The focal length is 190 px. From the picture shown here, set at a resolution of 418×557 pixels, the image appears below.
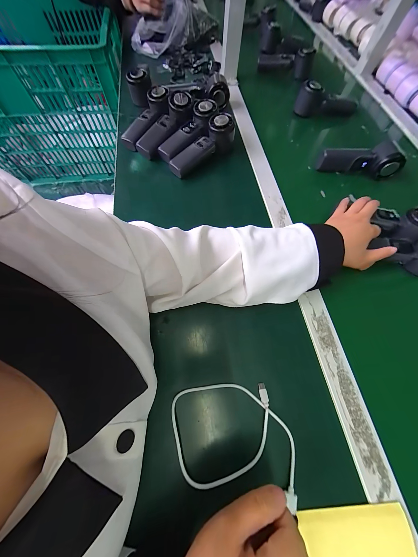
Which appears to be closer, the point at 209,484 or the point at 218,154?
the point at 209,484

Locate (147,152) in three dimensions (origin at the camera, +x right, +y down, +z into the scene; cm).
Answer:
(-13.5, -27.6, 41.4)

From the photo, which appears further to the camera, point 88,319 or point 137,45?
point 137,45

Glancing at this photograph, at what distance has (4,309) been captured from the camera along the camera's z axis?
135 mm

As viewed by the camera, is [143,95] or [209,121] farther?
[143,95]

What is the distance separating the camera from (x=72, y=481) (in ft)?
0.469

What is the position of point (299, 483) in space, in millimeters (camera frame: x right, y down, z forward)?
(103, 234, 215)

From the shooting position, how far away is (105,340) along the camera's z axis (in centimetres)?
17.9

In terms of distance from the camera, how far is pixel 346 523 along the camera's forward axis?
0.203 metres

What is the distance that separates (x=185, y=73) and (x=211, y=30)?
369mm

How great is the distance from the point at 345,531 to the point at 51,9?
5.116 feet

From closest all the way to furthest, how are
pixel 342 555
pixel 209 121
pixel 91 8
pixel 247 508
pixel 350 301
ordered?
1. pixel 247 508
2. pixel 342 555
3. pixel 209 121
4. pixel 350 301
5. pixel 91 8

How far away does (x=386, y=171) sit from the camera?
402 mm

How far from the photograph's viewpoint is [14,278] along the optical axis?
0.131 m

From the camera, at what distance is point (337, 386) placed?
0.257 m

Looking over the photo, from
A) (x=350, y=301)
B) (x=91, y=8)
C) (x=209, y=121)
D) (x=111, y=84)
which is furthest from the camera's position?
(x=91, y=8)

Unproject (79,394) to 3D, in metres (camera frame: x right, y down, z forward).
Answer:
(-0.111, 0.100, 0.162)

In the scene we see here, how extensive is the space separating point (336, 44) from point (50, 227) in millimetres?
1210

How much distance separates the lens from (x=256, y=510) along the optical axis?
0.153m

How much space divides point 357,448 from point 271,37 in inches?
43.60

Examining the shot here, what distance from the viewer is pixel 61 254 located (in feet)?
0.460

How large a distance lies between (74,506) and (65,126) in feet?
3.327

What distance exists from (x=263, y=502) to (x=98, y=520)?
13.6cm
